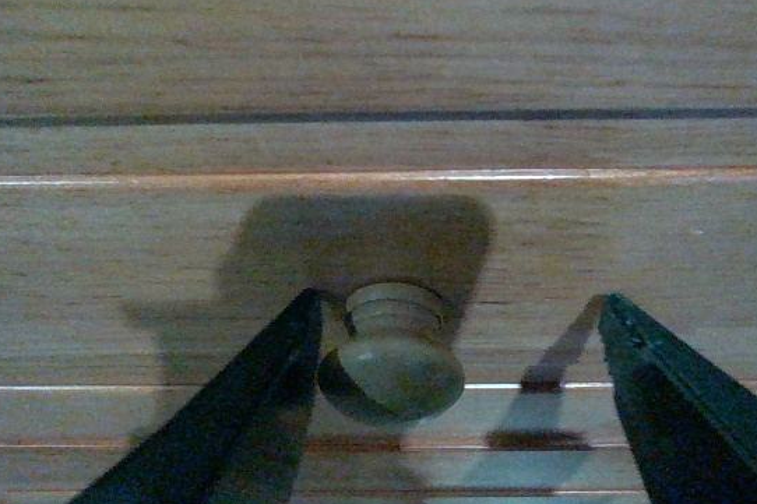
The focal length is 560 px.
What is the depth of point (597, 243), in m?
0.09
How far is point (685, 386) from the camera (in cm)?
7.6
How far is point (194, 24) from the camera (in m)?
0.06
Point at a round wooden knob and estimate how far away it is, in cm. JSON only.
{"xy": [390, 355], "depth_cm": 8.5}
